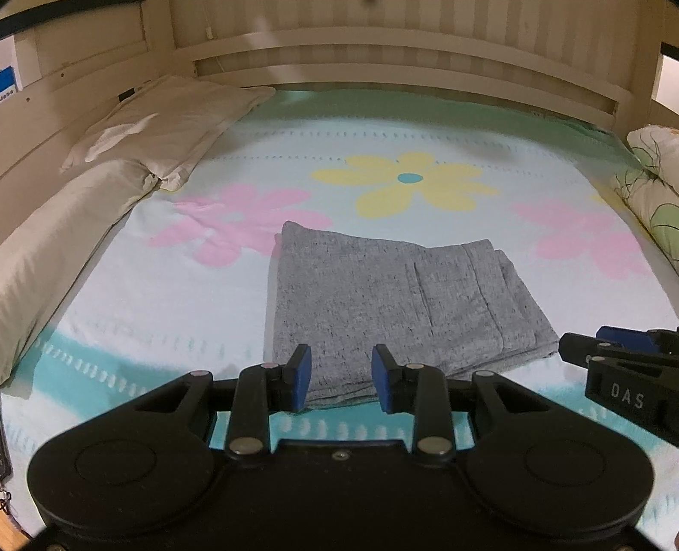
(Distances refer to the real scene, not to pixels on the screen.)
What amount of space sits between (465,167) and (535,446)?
0.688 m

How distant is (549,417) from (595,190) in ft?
2.795

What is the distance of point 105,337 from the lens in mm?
334

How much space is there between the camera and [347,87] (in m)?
1.043

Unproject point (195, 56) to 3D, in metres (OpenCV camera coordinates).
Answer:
(-0.558, -0.843, 0.921)

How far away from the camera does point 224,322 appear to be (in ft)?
1.178

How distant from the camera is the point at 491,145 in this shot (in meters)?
0.742

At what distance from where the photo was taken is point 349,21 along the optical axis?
876mm

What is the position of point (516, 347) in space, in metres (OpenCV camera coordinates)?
(0.201, 0.081, 0.315)

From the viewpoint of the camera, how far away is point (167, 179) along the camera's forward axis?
0.606m

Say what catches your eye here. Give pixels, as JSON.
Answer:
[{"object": "pants", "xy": [382, 306]}]

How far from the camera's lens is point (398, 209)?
517mm

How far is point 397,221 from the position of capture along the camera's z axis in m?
0.494

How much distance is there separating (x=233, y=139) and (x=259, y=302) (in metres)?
0.588

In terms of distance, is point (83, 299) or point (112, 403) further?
point (83, 299)

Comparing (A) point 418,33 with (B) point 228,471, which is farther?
(A) point 418,33

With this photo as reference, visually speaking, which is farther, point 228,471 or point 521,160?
point 521,160

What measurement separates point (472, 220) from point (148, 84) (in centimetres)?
111.9
